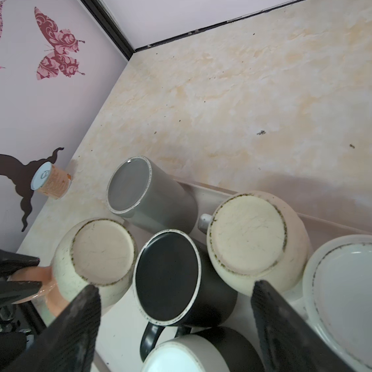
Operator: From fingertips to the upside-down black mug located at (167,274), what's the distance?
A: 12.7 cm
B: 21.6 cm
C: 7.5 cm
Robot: A: 12.7 cm
